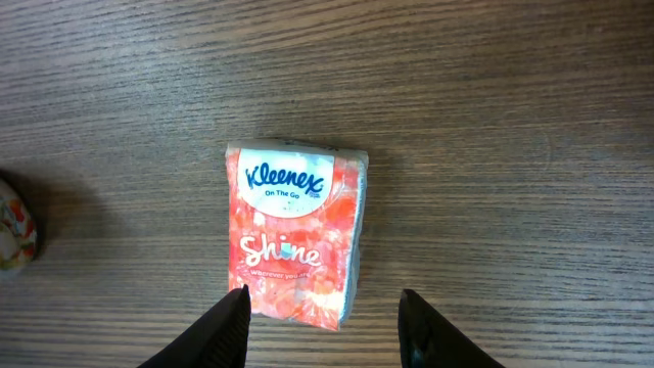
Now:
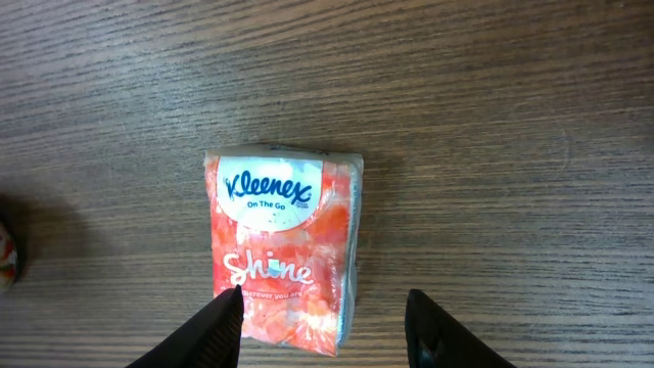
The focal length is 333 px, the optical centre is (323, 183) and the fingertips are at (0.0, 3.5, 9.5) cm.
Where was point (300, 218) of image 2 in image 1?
[312, 207]
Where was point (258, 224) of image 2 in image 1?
[273, 211]
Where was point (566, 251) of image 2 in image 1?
[544, 244]
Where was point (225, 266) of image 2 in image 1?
[241, 248]
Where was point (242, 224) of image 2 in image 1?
[259, 210]
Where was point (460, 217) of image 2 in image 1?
[452, 210]
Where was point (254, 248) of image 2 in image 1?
[269, 233]
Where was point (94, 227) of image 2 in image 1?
[112, 210]
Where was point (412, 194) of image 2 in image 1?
[410, 189]
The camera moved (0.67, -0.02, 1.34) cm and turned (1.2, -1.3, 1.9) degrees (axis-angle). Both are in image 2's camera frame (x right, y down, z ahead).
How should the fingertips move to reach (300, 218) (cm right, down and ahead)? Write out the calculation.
Same point in image 1: (312, 207)
Lens distortion: small
Corrected for the turn = (312, 207) rotated by (-1.2, 1.3, -1.9) degrees = (320, 214)
Parallax in x = 320 - 300 = 20 px
Pixels from centre = 320 - 323 = -3 px
Depth = (focal length * move right - pixels from centre * move ahead) / parallax = (333 * 0.67 - (-3) * 1.34) / 20 = (223.11 - (-4.02)) / 20 = 227.13 / 20 = 11.4 cm
Right of the camera = (x - centre x) * depth / focal length = (300 - 323) * 11.4 / 333 = -0.8 cm
Down from the camera = (y - centre y) * depth / focal length = (218 - 183) * 11.4 / 333 = 1.2 cm
From the fingertips = (right, down, depth) - fingertips = (-0.8, 1.2, 11.4) - (0.0, 3.5, 9.5) = (-0.8, -2.3, 1.9) cm
Between the fingers? no
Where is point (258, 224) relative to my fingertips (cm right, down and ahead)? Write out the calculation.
Same point in image 1: (273, 211)
Lens distortion: small
Corrected for the turn = (273, 211) rotated by (-1.2, 1.3, -1.9) degrees = (282, 219)
Parallax in x = 282 - 258 = 24 px
Pixels from centre = 282 - 323 = -41 px
Depth = (focal length * move right - pixels from centre * move ahead) / parallax = (333 * 0.67 - (-41) * 1.34) / 24 = (223.11 - (-54.94)) / 24 = 278.05 / 24 = 11.6 cm
Right of the camera = (x - centre x) * depth / focal length = (258 - 323) * 11.6 / 333 = -2.3 cm
Down from the camera = (y - centre y) * depth / focal length = (224 - 183) * 11.6 / 333 = 1.4 cm
From the fingertips = (right, down, depth) - fingertips = (-2.3, 1.4, 11.6) - (0.0, 3.5, 9.5) = (-2.3, -2.1, 2.1) cm
Between the fingers? no
